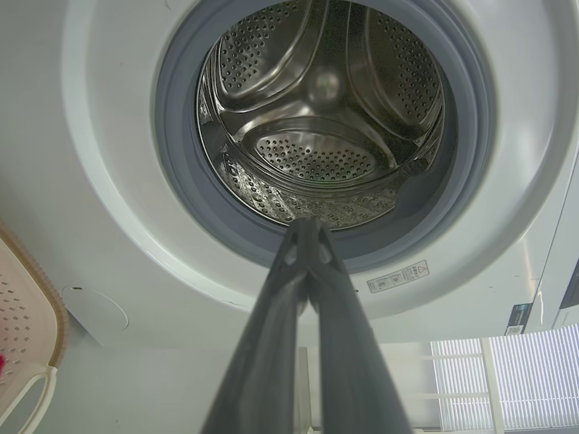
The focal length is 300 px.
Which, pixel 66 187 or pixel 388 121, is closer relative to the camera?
pixel 66 187

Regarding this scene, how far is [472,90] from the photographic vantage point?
0.832 feet

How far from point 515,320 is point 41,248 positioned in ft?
2.184

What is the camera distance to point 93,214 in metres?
0.381

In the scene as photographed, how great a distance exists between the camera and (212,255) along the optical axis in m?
0.419

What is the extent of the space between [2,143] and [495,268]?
58.8cm

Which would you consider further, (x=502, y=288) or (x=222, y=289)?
(x=222, y=289)

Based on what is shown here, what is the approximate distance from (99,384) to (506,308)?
0.709m

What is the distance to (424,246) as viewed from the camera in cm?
36.0

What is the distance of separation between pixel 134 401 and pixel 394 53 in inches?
35.34

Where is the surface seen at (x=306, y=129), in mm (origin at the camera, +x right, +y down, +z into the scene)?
(40, -206, 695)

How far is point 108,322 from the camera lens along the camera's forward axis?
515mm

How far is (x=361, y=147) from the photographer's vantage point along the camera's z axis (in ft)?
2.317

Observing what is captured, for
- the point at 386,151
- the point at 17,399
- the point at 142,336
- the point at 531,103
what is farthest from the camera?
the point at 386,151

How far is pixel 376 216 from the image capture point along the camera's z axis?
426mm

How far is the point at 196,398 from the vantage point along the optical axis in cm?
86.4

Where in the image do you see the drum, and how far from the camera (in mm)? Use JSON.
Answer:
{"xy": [328, 120], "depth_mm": 675}

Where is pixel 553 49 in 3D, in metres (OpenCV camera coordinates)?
(0.220, -0.141, 0.221)
